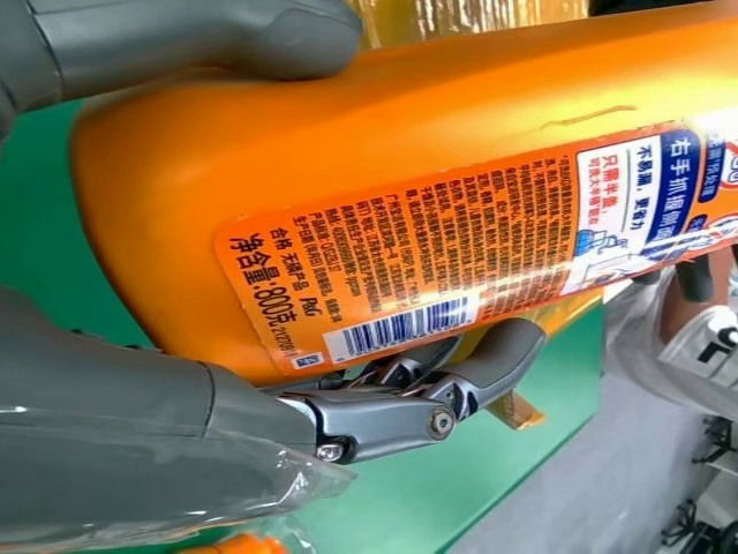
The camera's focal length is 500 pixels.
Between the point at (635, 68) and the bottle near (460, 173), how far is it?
4.8 centimeters
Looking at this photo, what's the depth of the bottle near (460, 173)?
10.5 centimeters
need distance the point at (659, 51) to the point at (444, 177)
5.9 centimeters
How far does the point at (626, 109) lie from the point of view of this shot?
10.9 centimeters
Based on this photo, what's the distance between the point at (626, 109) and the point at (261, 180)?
8.2 centimeters
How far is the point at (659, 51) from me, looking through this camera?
11.0 centimeters
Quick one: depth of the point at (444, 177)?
10.4 centimeters
